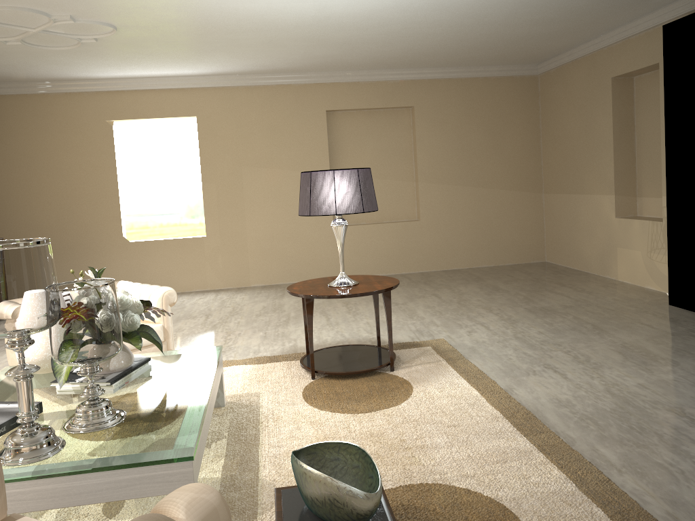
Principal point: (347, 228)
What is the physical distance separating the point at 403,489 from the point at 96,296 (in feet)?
4.15

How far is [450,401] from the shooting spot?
2.94m

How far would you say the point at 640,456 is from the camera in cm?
230

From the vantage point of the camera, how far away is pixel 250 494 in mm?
2163

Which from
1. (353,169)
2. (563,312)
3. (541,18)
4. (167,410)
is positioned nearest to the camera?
(353,169)

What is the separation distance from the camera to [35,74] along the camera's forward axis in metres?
5.97

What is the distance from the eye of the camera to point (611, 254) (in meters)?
5.91

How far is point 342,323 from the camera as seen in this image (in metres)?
4.78

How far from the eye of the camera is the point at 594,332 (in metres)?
4.04

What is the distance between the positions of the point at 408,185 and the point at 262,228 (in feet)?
5.91

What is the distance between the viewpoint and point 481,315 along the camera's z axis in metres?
4.73

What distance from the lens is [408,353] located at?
378 centimetres

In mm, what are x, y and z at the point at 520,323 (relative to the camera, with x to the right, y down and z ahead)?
(1271, 699, 4424)

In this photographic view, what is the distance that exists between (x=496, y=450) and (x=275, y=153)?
493cm

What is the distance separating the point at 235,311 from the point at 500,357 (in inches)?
106

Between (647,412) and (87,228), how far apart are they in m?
5.75

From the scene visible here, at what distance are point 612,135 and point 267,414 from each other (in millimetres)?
4448

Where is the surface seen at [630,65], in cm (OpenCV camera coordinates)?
(254, -146, 539)

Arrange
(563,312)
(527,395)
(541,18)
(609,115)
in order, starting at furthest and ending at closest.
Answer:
(609,115) > (541,18) > (563,312) > (527,395)

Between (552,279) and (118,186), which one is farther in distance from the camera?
(118,186)

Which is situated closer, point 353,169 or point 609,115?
point 353,169

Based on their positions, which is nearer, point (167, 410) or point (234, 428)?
point (234, 428)

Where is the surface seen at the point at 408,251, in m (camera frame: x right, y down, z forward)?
(0.72, 0.27, 7.07)
